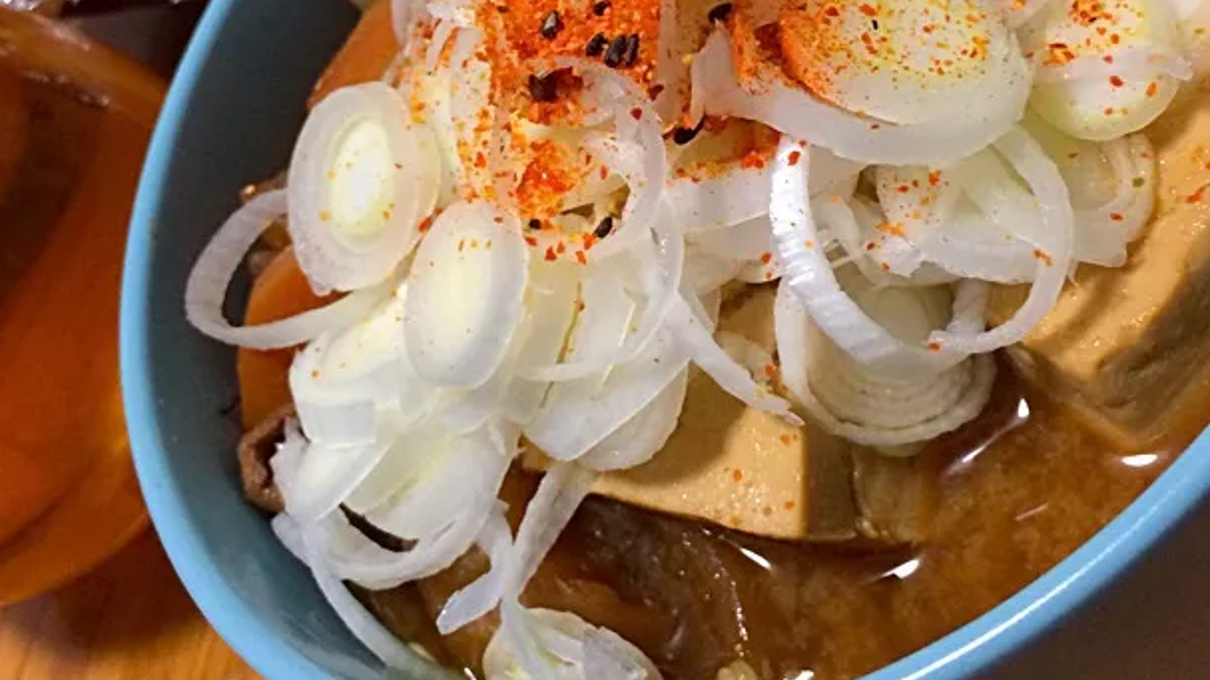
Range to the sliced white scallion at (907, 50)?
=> 27.8 cm
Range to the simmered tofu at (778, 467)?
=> 28.8 cm
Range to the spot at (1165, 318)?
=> 27.8 cm
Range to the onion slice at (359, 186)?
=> 30.4 cm
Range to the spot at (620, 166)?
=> 28.9 cm
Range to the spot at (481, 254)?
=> 28.8 cm
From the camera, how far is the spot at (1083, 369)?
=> 27.8 cm
